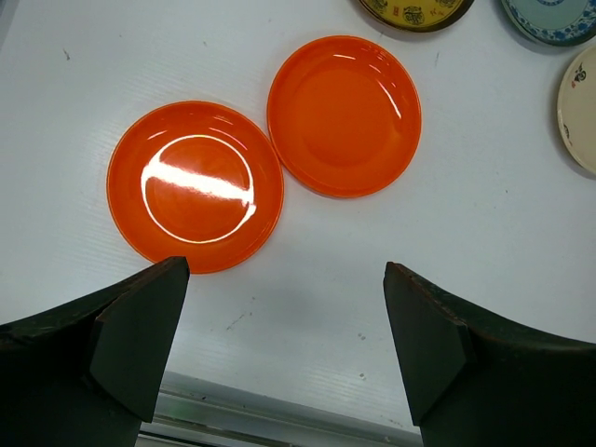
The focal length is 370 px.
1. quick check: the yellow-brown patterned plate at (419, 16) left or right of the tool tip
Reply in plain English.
Right, that's it.
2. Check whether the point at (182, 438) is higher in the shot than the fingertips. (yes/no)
No.
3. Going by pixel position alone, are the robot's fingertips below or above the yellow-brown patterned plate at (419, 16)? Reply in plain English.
In the photo, the robot's fingertips are below the yellow-brown patterned plate at (419, 16).
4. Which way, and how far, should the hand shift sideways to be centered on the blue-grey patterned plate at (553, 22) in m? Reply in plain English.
Around 0.281 m to the right.
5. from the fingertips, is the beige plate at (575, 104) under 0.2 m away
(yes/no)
no
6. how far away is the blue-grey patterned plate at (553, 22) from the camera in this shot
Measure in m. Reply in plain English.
Estimated at 0.394 m.
